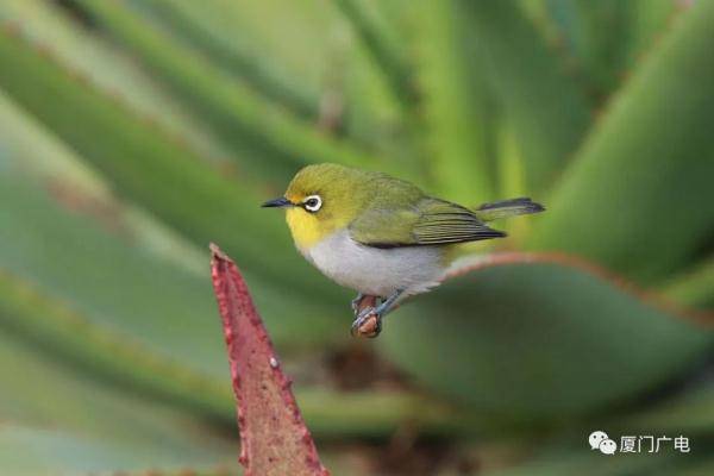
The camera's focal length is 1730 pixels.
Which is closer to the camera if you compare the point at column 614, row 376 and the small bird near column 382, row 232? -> small bird near column 382, row 232
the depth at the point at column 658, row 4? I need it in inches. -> 37.8
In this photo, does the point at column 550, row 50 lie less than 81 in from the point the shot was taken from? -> Yes.
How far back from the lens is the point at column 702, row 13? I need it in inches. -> 30.3
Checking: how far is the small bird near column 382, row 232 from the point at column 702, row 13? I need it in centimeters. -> 21.7
